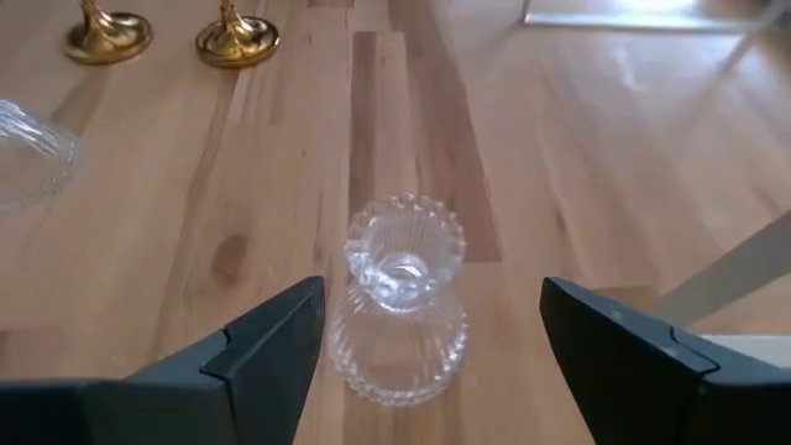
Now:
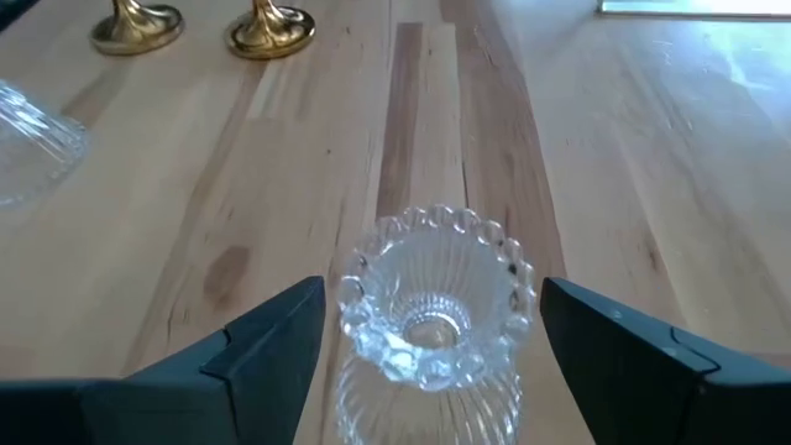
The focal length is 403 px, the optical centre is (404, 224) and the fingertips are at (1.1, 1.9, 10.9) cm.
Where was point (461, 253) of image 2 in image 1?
[419, 224]
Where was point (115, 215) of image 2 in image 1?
[122, 214]
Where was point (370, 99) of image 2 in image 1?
[335, 103]
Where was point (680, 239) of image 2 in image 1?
[580, 210]
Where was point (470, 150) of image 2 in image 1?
[421, 145]
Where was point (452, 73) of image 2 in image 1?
[403, 78]
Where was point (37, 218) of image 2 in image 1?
[46, 220]
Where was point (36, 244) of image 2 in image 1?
[52, 242]
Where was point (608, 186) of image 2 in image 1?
[529, 171]
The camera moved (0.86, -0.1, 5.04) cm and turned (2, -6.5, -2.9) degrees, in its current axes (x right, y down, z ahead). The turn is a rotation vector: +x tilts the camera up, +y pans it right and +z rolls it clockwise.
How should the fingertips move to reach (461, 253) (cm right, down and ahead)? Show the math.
Match in image 1: (419, 224)
Lens distortion: small
With the camera's turn undone = (419, 224) rotated by (-2, 6.5, 2.9) degrees = (465, 240)
Shift in y = 240 - 253 = -13 px
Pixels from centre = 240 - 224 = 16 px
Depth = (focal length × move down - pixels from centre × move ahead) / shift = (403 × (-0.1) - 16 × 5.04) / (-13) = (-40.3 - 80.64) / (-13) = -120.94 / (-13) = 9.3 cm
Right of the camera = (x - centre x) × depth / focal length = (461 - 404) × 9.3 / 403 = 1.3 cm
Down from the camera = (y - centre y) × depth / focal length = (253 - 224) × 9.3 / 403 = 0.7 cm
From the fingertips = (right, down, depth) - fingertips = (1.3, 0.7, 9.3) - (1.1, 1.9, 10.9) = (0.2, -1.2, -1.6) cm
Would the fingertips close on that exact spot? maybe
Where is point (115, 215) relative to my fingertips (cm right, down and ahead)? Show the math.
Match in image 1: (122, 214)
Lens distortion: small
With the camera's turn undone = (122, 214) rotated by (-2, 6.5, 2.9) degrees = (186, 216)
Shift in x = 186 - 115 = 71 px
Pixels from centre = 186 - 404 = -218 px
Depth = (focal length × move right - pixels from centre × move ahead) / shift = (403 × 0.86 - (-218) × 5.04) / 71 = (346.58 - (-1098.72)) / 71 = 1445.3 / 71 = 20.4 cm
Right of the camera ≈ -14.8 cm
Down from the camera ≈ -0.5 cm
From the fingertips = (right, down, depth) - fingertips = (-14.8, -0.5, 20.4) - (1.1, 1.9, 10.9) = (-15.9, -2.4, 9.5) cm
Would the fingertips close on that exact spot? no
